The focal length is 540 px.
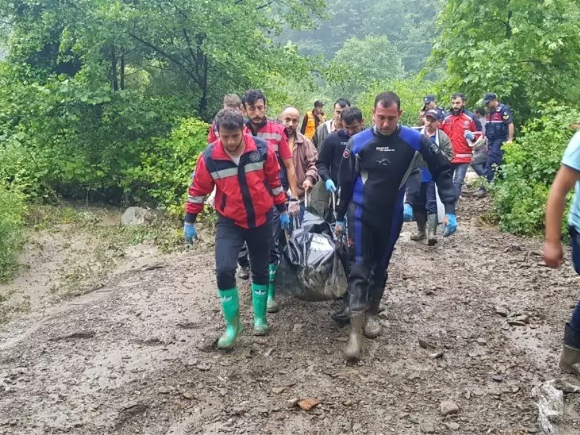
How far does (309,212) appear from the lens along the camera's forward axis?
16.7ft

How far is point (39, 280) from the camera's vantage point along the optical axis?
6.64 metres

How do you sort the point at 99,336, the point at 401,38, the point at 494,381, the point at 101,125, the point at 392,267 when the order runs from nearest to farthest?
the point at 494,381, the point at 99,336, the point at 392,267, the point at 101,125, the point at 401,38

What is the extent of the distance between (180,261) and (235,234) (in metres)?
3.00

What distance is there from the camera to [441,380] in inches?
141

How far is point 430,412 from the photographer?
322 cm

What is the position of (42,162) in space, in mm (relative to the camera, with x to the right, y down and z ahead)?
(-4251, -941, 9401)

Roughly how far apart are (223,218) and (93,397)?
59.0 inches

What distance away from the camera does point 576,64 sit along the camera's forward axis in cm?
1032

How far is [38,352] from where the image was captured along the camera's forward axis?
4.39 meters

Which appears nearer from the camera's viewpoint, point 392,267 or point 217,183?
point 217,183

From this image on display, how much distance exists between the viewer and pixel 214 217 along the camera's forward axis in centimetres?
824

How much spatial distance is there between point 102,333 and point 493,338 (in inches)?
129

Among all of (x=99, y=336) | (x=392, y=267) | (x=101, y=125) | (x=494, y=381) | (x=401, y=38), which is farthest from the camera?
(x=401, y=38)

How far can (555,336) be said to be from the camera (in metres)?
4.07

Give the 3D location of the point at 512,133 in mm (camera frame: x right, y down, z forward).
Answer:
(3592, -1356, 8513)

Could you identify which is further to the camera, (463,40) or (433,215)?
(463,40)

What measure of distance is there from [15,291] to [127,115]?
13.5 feet

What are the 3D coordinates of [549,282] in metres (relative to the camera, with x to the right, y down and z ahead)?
(2.58, 0.65, 5.22)

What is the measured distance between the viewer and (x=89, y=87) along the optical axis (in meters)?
9.17

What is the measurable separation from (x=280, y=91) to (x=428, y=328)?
876 cm

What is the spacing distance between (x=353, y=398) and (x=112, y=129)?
771cm

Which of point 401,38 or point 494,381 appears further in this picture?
point 401,38
